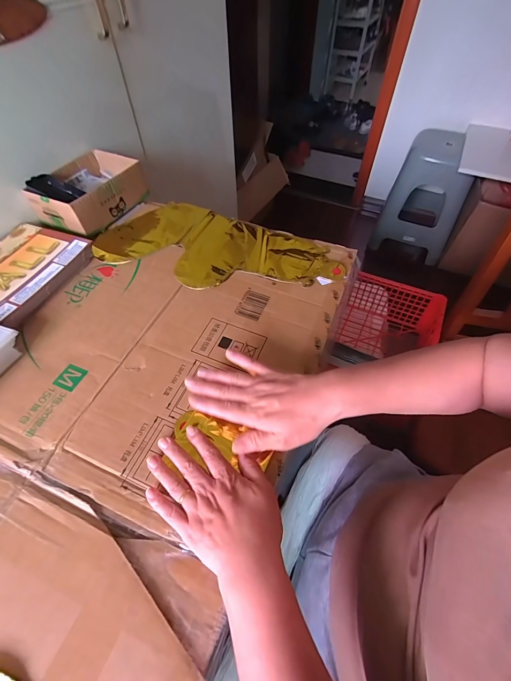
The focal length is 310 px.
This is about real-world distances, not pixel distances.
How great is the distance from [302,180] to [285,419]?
8.862ft

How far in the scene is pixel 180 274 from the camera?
514 millimetres

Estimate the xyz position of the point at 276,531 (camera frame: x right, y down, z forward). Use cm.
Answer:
(1.9, 17.6, 28.2)

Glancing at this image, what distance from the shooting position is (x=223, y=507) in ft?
0.95

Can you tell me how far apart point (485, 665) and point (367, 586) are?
0.17 meters

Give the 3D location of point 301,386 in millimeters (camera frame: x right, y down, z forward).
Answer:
(50, 50, 336)

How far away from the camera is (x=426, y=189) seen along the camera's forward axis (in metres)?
1.99

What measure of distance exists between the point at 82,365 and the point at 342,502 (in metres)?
0.41

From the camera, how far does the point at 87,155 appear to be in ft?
2.11

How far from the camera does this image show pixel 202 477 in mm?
319

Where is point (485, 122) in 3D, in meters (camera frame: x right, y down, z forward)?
(1.384, -1.316, 1.845)

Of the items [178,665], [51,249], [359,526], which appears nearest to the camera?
[178,665]

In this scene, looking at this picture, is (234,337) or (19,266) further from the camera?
(19,266)

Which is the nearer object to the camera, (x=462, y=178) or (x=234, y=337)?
(x=234, y=337)

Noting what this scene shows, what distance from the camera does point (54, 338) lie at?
44.9 cm

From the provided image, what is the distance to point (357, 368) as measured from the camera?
34.6 centimetres

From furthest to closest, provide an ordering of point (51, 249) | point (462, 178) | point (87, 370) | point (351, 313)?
1. point (462, 178)
2. point (351, 313)
3. point (51, 249)
4. point (87, 370)

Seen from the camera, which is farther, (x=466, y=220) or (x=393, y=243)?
(x=393, y=243)

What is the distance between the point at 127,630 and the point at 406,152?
2.60m

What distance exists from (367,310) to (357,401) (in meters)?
0.74

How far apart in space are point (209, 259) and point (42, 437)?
0.35 meters

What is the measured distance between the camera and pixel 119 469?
0.34 m

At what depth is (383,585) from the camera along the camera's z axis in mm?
299
